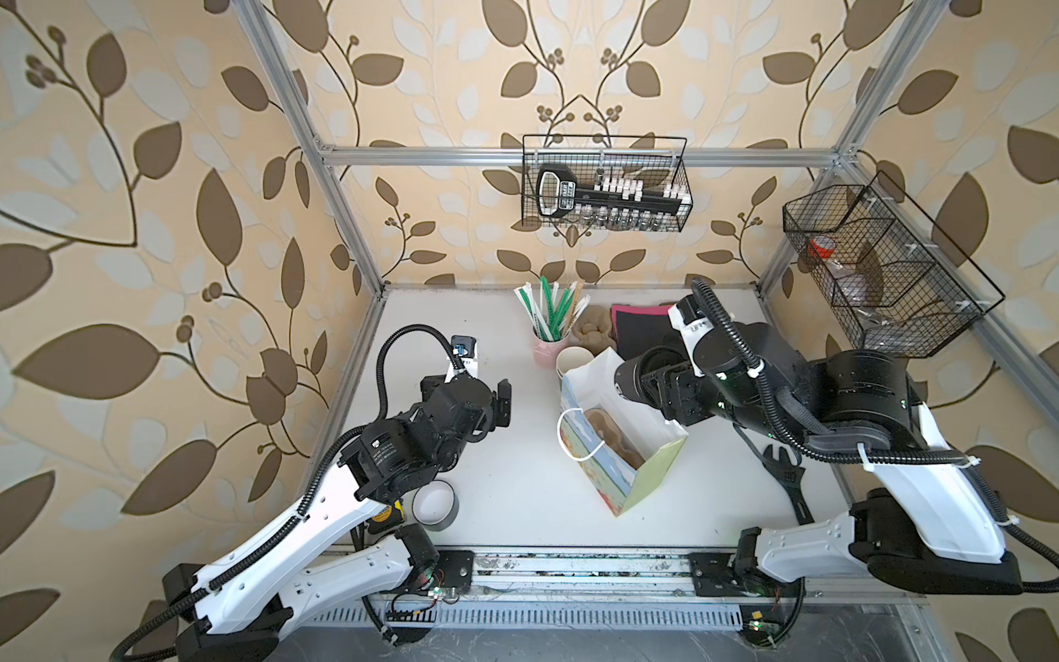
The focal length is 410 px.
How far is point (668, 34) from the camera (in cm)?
76.5
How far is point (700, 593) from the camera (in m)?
0.728
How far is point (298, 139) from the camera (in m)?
0.891
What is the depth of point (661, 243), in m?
1.141
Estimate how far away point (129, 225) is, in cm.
54.1
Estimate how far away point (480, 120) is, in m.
0.890
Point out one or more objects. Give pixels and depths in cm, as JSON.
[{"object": "brown pulp cup carrier", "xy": [608, 429], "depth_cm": 90.6}, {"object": "black tool in basket", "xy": [557, 192], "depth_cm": 85.7}, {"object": "cup of wrapped straws", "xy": [551, 311], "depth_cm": 99.1}, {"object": "red capped plastic bottle", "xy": [821, 246], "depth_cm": 88.9}, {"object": "grey duct tape roll", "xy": [435, 505], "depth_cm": 84.1}, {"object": "aluminium base rail", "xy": [460, 574], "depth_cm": 75.2}]
